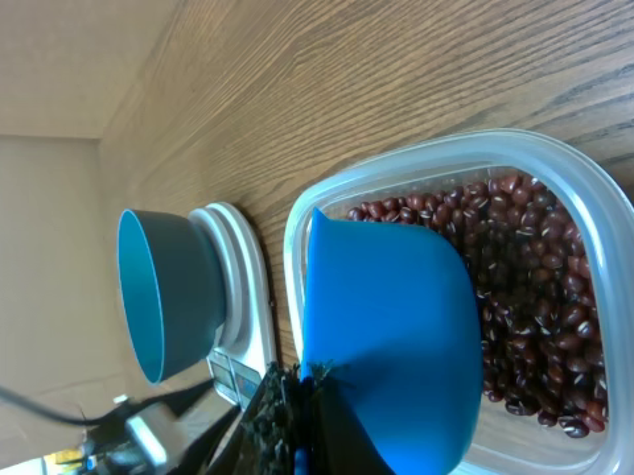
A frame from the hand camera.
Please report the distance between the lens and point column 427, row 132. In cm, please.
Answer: 23.4
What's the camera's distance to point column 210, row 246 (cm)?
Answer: 39.5
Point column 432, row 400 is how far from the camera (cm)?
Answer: 11.3
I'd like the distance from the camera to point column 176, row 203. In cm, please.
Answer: 60.4
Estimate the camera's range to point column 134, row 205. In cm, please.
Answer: 82.1
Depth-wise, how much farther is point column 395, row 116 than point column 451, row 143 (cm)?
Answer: 11.5
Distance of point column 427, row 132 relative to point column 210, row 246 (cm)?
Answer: 23.5
